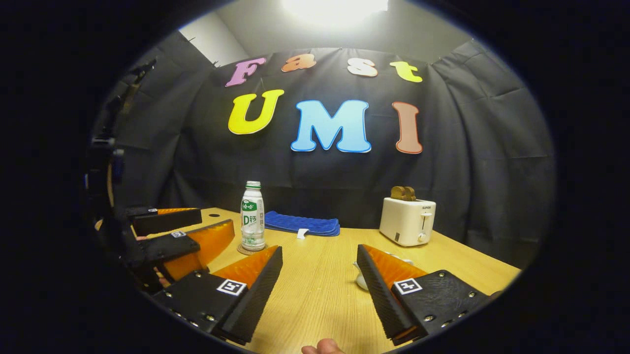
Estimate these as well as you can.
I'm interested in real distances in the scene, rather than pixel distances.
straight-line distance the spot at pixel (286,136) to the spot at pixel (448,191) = 83.3cm
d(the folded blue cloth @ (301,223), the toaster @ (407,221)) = 39.8cm
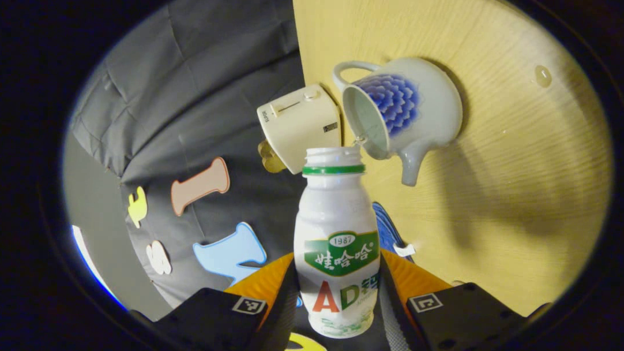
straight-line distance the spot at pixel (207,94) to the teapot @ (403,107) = 74.3cm
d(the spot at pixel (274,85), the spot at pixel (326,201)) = 64.6cm
